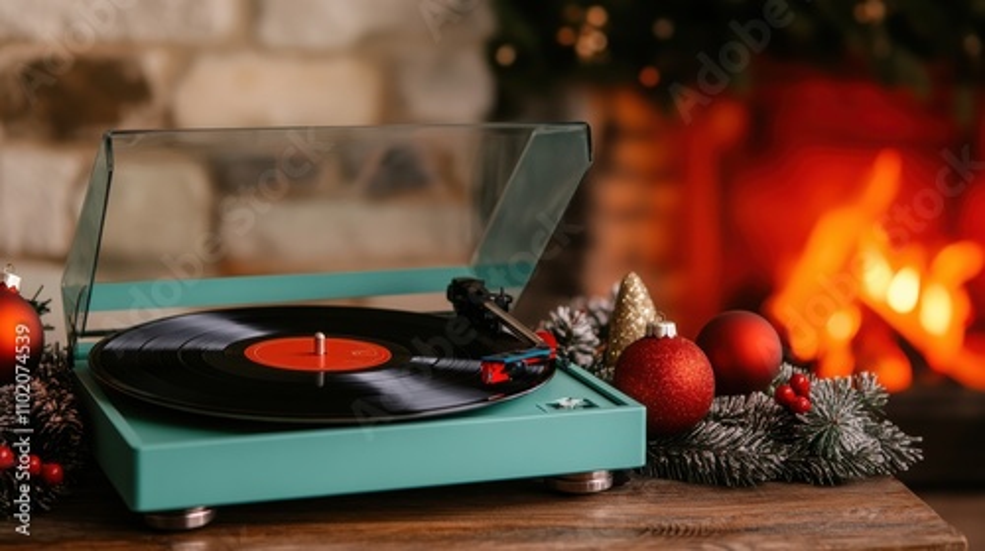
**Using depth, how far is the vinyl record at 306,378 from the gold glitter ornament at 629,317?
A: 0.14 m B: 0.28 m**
B: 0.28 m

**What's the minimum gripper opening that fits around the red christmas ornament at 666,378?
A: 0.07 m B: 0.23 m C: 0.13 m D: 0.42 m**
A: 0.07 m

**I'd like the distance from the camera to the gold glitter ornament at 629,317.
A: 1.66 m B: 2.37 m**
A: 1.66 m

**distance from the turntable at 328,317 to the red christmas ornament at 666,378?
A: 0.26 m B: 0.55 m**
A: 0.26 m

